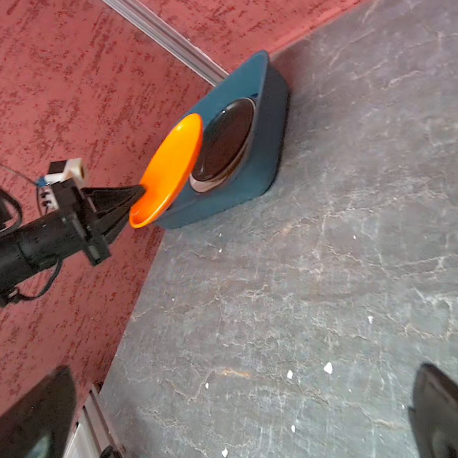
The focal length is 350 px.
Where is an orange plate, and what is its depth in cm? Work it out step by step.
Location: (170, 167)
Edges: (139, 227), (197, 114)
Apparent size = √((197 - 139)² + (227 - 114)²) = 127 px
True size ≈ 15.3 cm
Distance from the camera = focal length · true size / apparent size = 350 · 15.3 / 127 = 42.2 cm
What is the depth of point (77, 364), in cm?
70.8
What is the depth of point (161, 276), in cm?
68.0
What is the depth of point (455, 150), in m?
0.31
